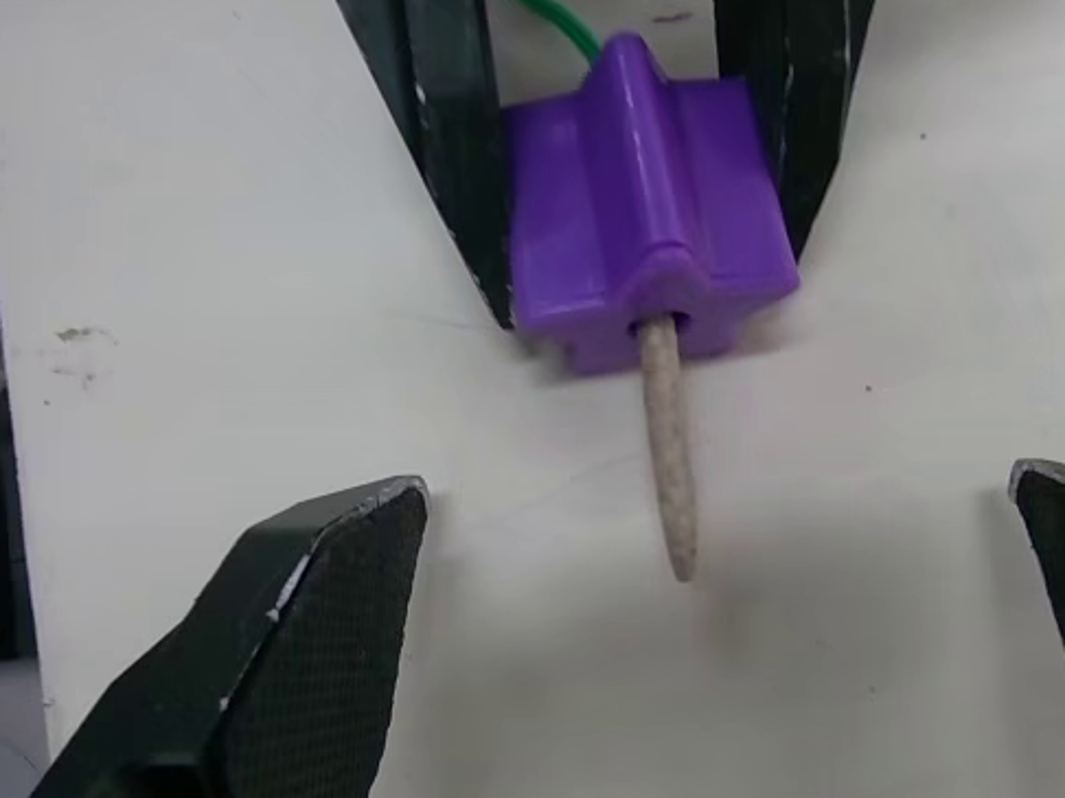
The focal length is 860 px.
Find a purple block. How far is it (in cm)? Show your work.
Position in the image: (647, 211)
Endpoints: (616, 38), (658, 313)
Span in pixels = sqrt((658 - 616)^2 + (313 - 38)^2) = 278 px
Physical span ≈ 3.1 cm
Depth = focal length * physical span / span in pixels = 860 * 3.1 / 278 = 9.6 cm
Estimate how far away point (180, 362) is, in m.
0.113
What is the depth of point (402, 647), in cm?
9.8
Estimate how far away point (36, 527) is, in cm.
10.7
